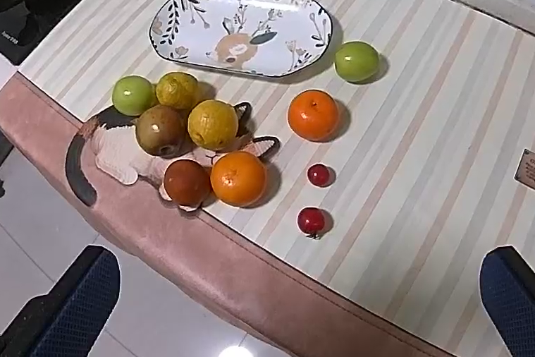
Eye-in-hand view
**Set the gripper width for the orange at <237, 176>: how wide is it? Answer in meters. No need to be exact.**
The real-world width of the orange at <237, 176> is close to 0.06 m.

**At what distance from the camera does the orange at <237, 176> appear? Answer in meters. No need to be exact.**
From where the picture was taken, the orange at <237, 176> is about 0.48 m away.

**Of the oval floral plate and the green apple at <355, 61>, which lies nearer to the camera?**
Looking at the oval floral plate and the green apple at <355, 61>, what sits nearer the lens is the green apple.

